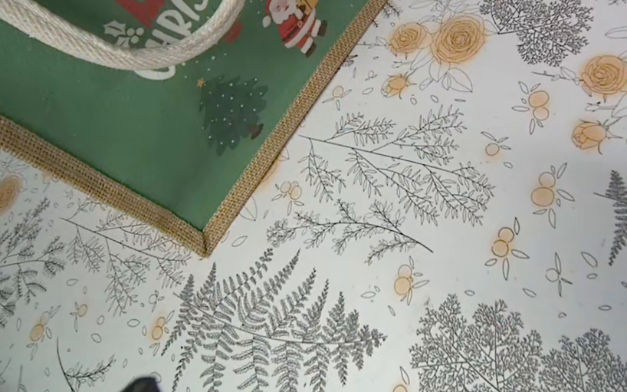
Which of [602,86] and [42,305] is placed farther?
[42,305]

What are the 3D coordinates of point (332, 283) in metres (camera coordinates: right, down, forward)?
(0.016, 0.048, 0.333)

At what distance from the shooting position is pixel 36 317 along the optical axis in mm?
462

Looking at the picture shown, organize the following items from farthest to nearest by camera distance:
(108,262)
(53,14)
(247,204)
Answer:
(108,262), (247,204), (53,14)

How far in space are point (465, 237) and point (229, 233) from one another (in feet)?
0.569

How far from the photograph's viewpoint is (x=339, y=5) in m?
0.385

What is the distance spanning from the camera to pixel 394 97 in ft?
1.173

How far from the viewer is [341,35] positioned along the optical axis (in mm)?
393

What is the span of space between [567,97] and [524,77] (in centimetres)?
3.2

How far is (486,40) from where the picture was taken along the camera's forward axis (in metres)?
0.333

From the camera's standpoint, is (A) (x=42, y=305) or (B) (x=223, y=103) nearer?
(B) (x=223, y=103)

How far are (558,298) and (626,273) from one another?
0.036 meters

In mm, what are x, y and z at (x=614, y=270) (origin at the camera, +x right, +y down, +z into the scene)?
(155, 36, 249)

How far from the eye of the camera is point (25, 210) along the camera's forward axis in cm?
52.3

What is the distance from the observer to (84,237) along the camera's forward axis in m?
0.468

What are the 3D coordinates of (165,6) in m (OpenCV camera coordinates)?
(-0.081, -0.102, 0.301)

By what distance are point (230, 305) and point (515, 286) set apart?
18.6cm

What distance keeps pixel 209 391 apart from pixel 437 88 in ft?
0.752

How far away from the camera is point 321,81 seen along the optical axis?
0.391m

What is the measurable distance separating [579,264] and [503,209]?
0.164ft

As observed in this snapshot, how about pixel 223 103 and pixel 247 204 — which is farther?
pixel 247 204

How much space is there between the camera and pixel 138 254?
0.429 meters

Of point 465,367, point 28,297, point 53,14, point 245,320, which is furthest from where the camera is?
point 28,297
